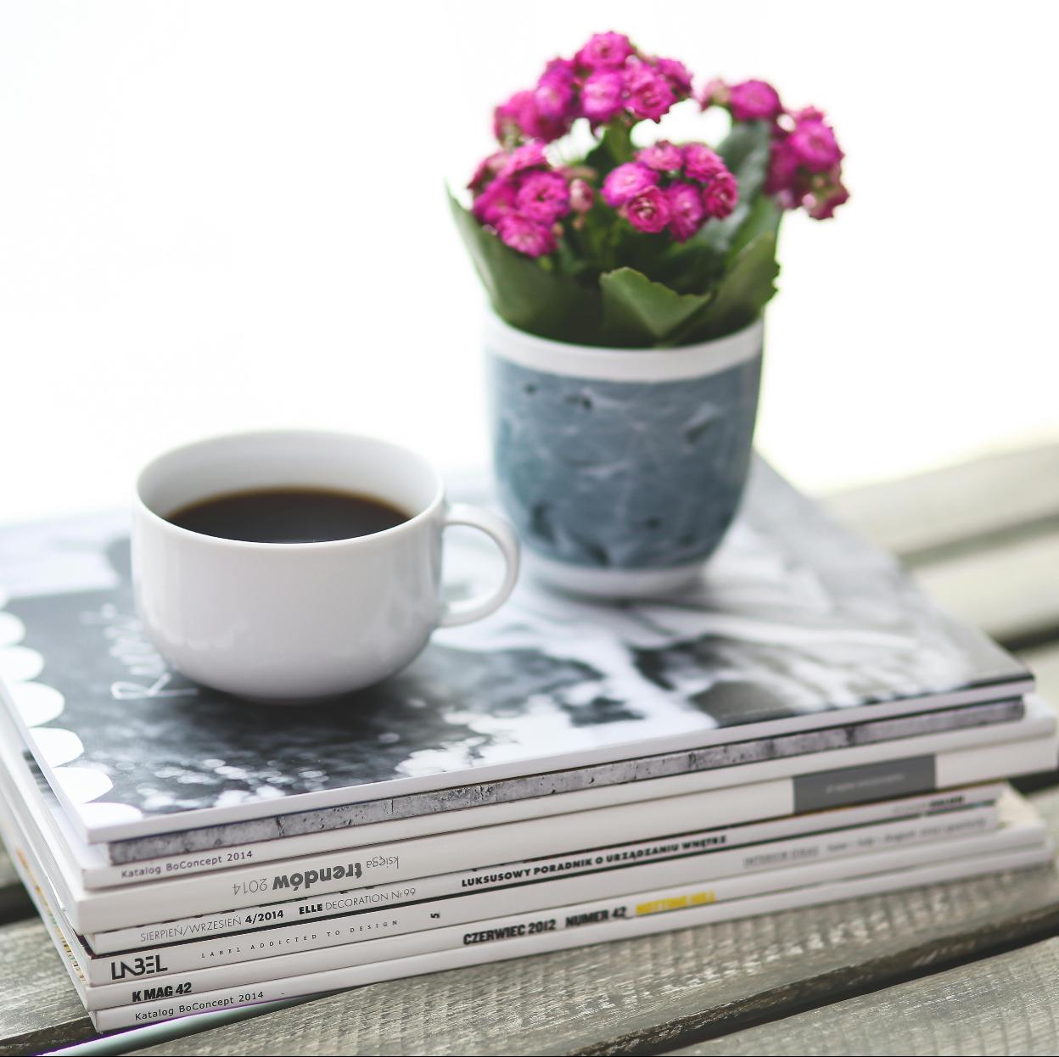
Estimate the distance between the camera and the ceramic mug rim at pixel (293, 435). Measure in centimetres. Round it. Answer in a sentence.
The camera sees the ceramic mug rim at pixel (293, 435) at a depth of 72cm.
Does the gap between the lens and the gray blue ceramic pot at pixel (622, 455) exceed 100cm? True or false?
False.
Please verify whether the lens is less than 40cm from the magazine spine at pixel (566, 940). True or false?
False.
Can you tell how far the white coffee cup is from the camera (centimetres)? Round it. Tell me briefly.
The white coffee cup is at a depth of 65cm.
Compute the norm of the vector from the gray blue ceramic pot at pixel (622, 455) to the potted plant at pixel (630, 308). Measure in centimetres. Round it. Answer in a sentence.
The potted plant at pixel (630, 308) lies at a distance from the gray blue ceramic pot at pixel (622, 455) of about 5cm.
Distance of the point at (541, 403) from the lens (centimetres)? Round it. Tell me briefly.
The point at (541, 403) sits 74cm from the camera.
